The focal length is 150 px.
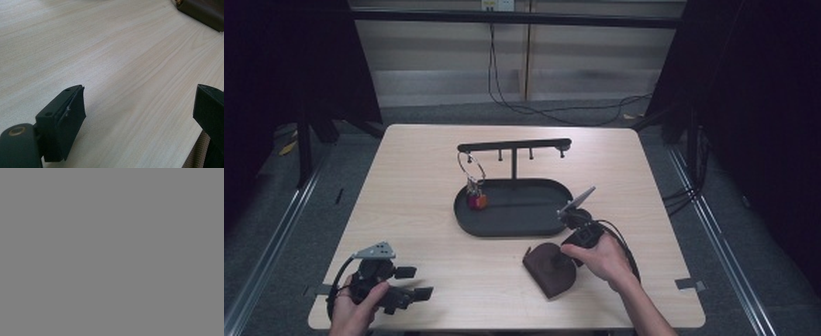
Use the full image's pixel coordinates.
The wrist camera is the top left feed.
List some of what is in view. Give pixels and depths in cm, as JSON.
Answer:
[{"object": "pouch", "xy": [208, 11], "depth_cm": 23.4}]

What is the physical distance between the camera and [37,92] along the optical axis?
12.5 centimetres

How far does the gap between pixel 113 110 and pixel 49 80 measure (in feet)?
0.199

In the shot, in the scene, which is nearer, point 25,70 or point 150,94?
point 25,70

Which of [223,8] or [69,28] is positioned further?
[223,8]

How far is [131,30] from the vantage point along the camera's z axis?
18.7 centimetres

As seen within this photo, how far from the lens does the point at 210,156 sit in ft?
0.686

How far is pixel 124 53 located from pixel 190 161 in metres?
0.178

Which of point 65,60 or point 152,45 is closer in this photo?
point 65,60

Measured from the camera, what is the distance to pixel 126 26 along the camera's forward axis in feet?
0.616

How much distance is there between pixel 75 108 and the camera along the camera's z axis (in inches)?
3.42

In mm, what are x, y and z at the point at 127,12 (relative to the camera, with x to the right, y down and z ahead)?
(21, -94, 199)

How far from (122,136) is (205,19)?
24.5 cm

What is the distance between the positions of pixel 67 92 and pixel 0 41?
0.092m

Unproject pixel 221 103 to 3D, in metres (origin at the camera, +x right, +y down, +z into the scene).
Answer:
(0.052, 0.010, 0.068)

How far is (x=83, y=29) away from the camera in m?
0.165

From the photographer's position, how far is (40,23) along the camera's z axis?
0.152 metres

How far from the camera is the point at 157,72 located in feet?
0.564
